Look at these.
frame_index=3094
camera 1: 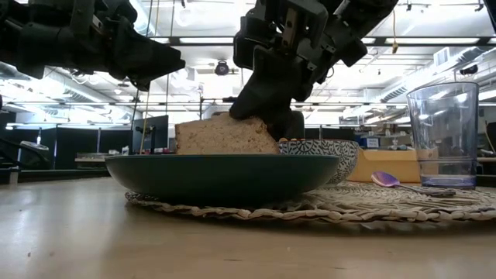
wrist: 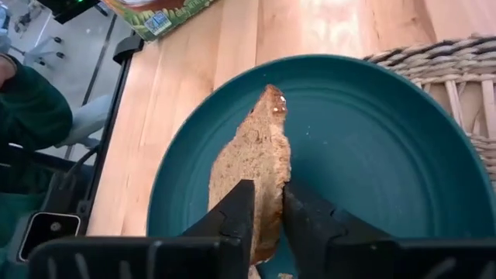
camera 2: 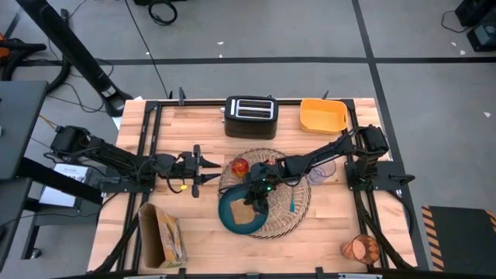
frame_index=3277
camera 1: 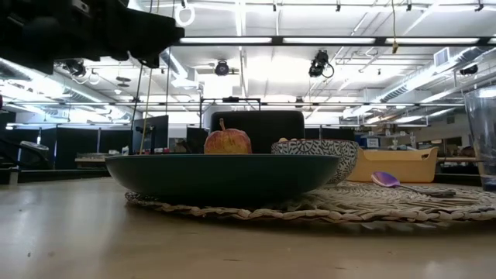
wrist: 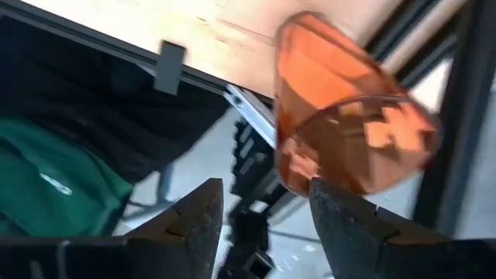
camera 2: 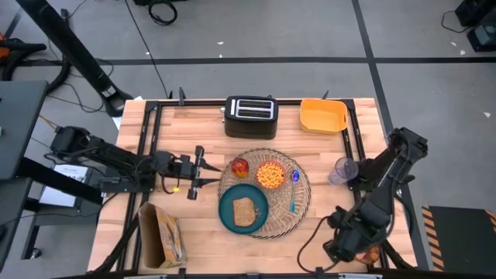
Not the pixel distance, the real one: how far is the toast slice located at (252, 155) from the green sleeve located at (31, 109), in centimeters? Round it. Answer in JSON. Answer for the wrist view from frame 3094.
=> {"result_cm": 68}
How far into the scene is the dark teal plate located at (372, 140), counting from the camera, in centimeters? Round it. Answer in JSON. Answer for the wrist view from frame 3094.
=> {"result_cm": 15}
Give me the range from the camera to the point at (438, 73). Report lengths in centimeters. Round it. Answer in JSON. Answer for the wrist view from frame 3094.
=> {"result_cm": 15}
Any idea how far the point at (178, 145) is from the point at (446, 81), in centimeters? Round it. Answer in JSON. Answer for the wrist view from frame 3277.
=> {"result_cm": 52}
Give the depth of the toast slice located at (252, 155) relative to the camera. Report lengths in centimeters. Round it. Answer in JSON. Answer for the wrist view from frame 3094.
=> {"result_cm": 11}
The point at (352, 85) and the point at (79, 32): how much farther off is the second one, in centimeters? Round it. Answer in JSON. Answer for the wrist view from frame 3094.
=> {"result_cm": 248}
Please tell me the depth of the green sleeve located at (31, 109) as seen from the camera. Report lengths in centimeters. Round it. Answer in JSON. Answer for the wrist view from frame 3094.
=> {"result_cm": 57}
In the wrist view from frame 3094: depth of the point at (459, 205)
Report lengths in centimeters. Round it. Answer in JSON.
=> {"result_cm": 11}
